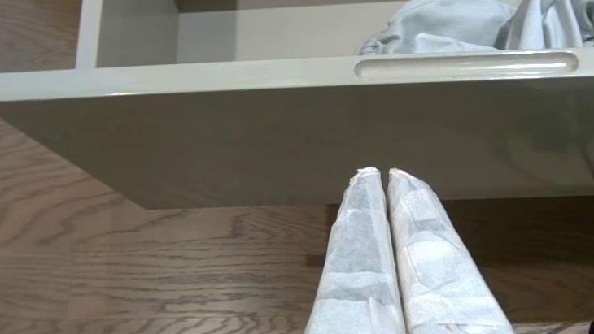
Q1. Please estimate how far the point at <208, 176> lies from the grey garment seen at <548, 6>. Give it in inches. Don't use digits.
A1. twelve inches

Q2. If I'm looking through this camera, how far away is the grey garment seen at <548, 6> (inches)? Don't use digits.
A2. seventeen inches

Q3. I wonder if the point at <255, 121> is further away from the camera than the point at <112, 324>. (Y/N)
A3. N

Q4. So how far away from us is the point at <252, 302> in this picture (inches)? Don't use digits.
A4. thirty-four inches

Q5. I'm trying to figure out how much farther back the point at <262, 284> is than the point at <85, 145>. Any idea (inches)? Don't use digits.
A5. nineteen inches

Q6. What's the as-the-crow-flies distance from the point at <112, 324> to the point at <262, 284> (inches)? Don't use digits.
A6. ten inches

Q7. What distance separates the point at <252, 302> from the point at <498, 148> (inches)? Don't use digits.
A7. twenty-three inches

Q8. Can you tell how far the point at <498, 148> is from the camera (inches)? Don't use digits.
A8. fourteen inches

